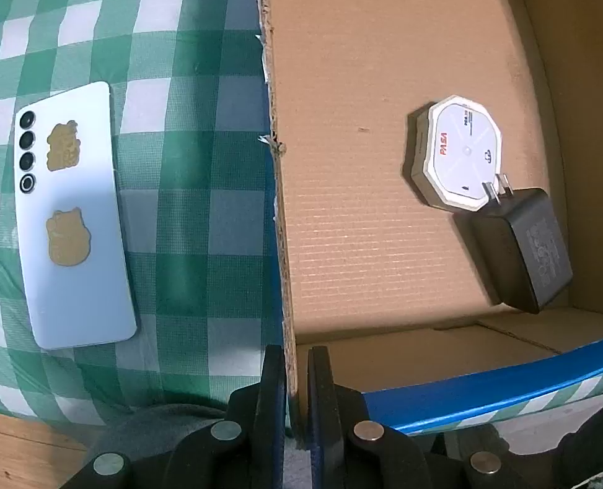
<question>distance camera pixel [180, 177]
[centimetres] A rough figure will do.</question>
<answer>21 centimetres</answer>
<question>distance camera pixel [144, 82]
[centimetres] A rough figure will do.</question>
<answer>20 centimetres</answer>
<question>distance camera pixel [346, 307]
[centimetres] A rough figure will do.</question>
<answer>21 centimetres</answer>
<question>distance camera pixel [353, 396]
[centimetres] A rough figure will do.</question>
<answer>10 centimetres</answer>
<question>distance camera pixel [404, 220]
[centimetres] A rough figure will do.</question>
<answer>22 centimetres</answer>
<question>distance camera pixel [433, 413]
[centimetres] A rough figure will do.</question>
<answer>11 centimetres</answer>
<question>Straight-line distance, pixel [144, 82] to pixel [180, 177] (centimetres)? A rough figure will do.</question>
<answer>7 centimetres</answer>
